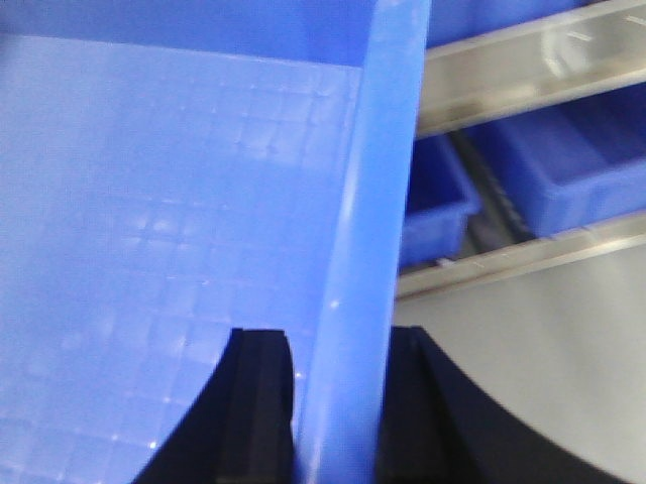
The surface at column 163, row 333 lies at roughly 259mm from the camera.
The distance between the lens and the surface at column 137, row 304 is 261mm.
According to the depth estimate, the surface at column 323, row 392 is 116mm from the camera.
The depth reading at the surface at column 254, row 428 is 81mm.
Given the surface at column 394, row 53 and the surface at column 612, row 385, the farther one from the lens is the surface at column 612, row 385.
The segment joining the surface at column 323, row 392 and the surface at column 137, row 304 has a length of 175mm.
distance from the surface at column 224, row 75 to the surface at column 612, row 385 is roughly 1134mm
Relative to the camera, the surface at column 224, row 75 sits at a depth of 327mm.
